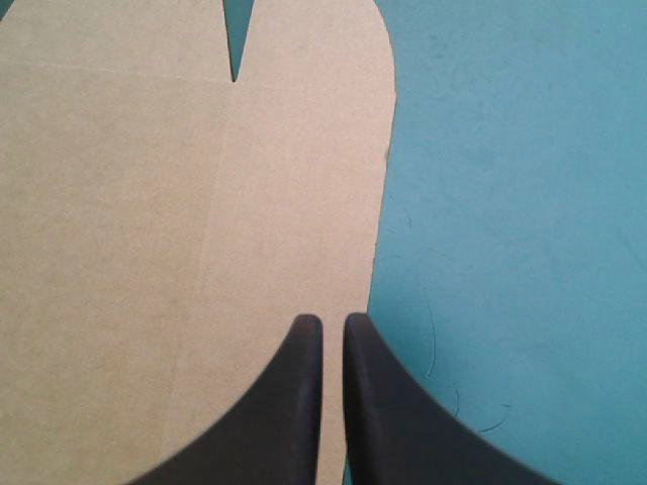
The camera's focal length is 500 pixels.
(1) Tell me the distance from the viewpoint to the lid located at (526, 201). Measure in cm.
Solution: 27.9 centimeters
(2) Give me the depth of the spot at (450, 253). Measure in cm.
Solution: 27.9 centimeters
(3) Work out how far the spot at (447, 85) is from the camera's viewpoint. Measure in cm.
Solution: 29.7 centimeters
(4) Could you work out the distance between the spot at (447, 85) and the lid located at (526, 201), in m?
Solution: 0.082 meters
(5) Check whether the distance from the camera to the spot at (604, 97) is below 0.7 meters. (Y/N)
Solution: Y
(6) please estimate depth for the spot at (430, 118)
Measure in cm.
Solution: 29.4 centimeters
